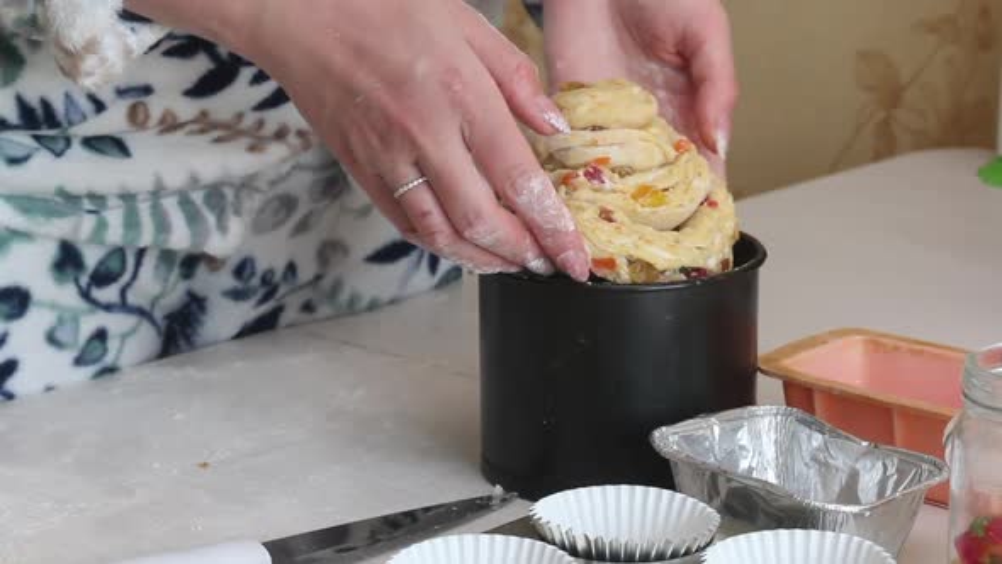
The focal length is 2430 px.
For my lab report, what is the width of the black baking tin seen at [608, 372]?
14.2 centimetres
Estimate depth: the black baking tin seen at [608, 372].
116.2 centimetres
